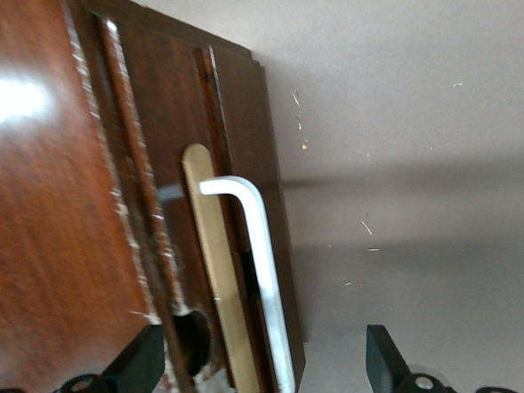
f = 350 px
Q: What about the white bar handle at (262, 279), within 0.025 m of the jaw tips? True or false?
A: False.
